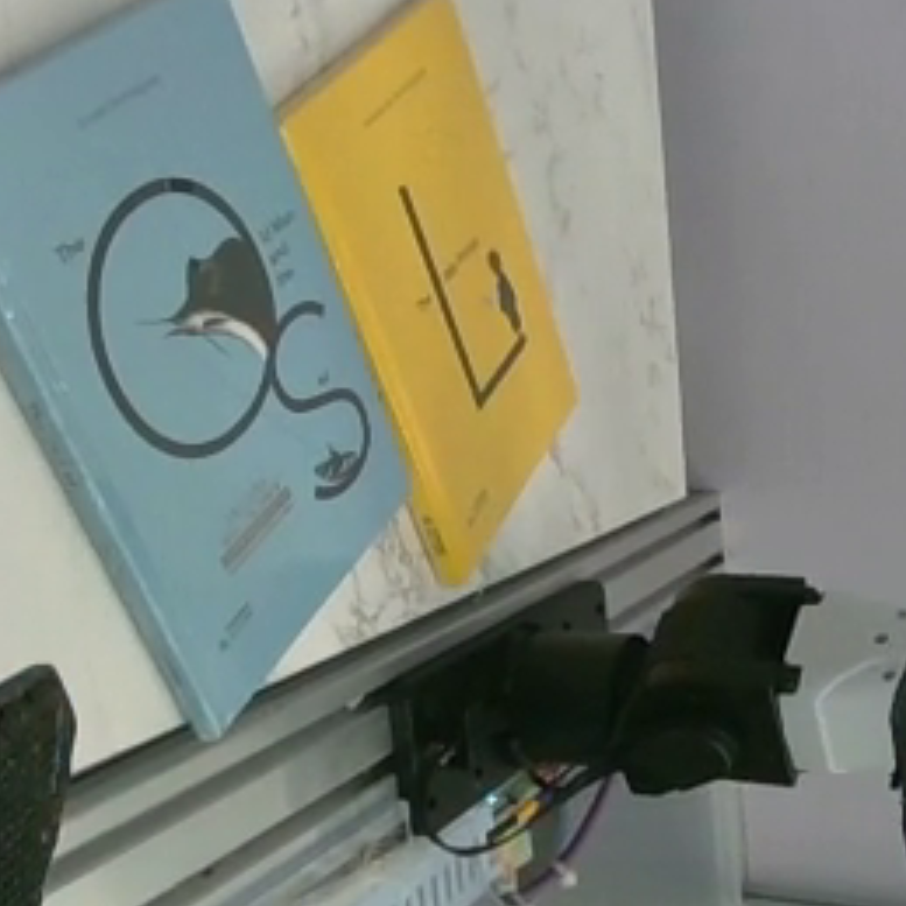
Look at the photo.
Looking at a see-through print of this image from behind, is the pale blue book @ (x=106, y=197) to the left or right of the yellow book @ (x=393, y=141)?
right
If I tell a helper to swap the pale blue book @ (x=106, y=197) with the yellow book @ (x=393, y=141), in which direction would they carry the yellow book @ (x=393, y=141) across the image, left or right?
left
